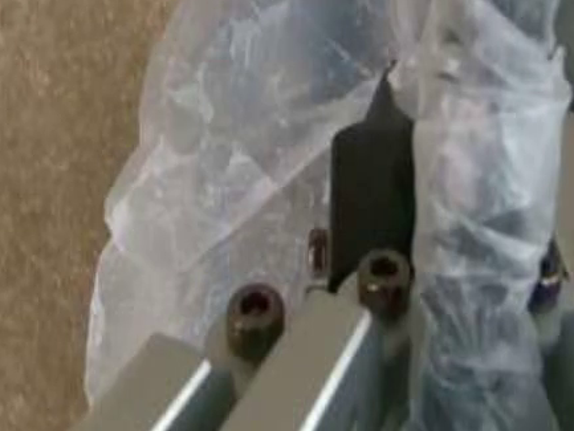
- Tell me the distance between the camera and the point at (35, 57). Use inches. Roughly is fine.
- about 17in
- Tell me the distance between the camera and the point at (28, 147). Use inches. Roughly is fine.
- about 16in
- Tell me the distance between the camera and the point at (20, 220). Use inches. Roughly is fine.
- about 16in
